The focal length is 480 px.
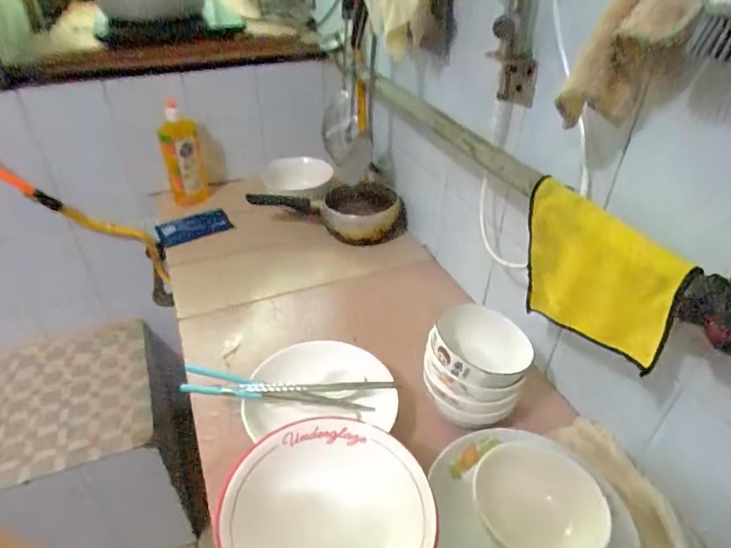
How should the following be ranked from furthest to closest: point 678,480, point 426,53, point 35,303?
point 35,303 → point 426,53 → point 678,480

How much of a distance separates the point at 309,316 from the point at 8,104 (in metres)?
0.729

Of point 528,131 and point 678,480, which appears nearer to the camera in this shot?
point 678,480

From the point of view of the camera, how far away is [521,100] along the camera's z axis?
60.1 centimetres

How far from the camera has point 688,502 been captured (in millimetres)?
496

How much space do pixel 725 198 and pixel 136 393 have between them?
3.656 ft

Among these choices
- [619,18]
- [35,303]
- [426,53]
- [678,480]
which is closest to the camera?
[619,18]

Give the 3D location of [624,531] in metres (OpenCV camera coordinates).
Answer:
(0.246, 0.246, 0.475)

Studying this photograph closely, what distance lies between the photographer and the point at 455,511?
1.746 feet

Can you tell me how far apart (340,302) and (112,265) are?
59.4cm

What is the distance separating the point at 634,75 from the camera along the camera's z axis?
0.410 metres

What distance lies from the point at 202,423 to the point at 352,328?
294 millimetres

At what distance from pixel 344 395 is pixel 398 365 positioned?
0.224 metres

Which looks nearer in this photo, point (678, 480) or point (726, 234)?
point (726, 234)

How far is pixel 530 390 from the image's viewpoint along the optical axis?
2.156 ft

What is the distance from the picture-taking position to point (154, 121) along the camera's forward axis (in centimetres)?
91.3

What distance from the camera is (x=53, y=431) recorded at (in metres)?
0.974

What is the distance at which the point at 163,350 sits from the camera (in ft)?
3.922

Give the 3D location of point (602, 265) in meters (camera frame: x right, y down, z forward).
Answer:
(0.215, -0.008, 0.454)

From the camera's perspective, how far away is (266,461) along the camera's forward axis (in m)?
0.445

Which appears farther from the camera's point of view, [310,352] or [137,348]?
[137,348]

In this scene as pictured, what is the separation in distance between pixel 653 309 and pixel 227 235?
787 millimetres

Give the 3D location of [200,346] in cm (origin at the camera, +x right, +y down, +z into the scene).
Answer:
(-29.7, 13.1, 85.8)
